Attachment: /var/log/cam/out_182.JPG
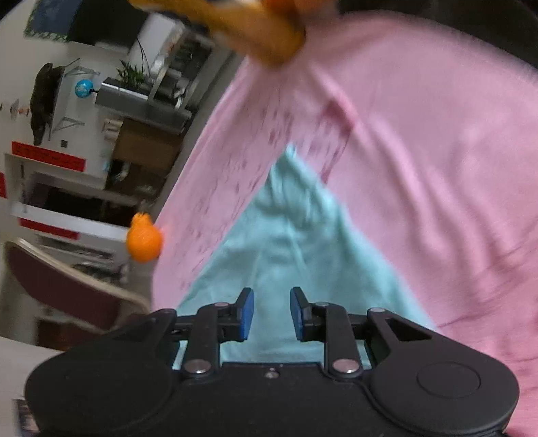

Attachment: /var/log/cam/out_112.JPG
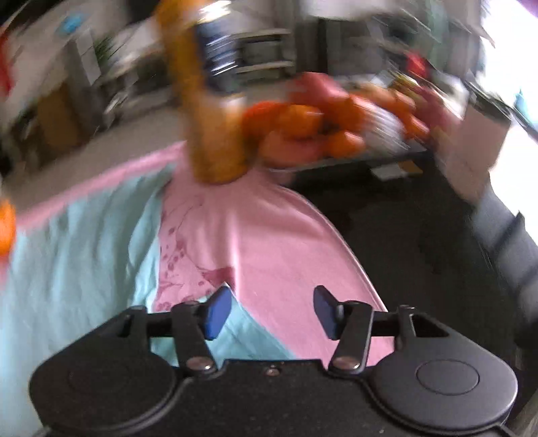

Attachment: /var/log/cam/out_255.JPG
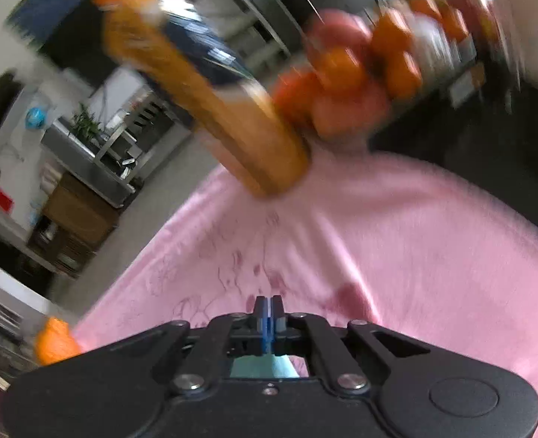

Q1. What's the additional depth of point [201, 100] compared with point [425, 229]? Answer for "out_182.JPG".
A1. The gap is 1967 millimetres.

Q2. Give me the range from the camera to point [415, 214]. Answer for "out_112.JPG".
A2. Approximately 255 millimetres.

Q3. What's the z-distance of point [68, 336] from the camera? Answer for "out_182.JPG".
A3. The camera is 1622 millimetres from point [68, 336].

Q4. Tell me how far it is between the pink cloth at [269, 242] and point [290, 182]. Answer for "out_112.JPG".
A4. It's about 81 millimetres.

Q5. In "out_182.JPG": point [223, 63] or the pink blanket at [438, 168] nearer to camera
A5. The pink blanket at [438, 168], by the look of it.

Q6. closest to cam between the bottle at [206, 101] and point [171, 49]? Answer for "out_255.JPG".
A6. Point [171, 49].

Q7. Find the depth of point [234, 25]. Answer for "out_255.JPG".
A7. I'd say 1605 millimetres.

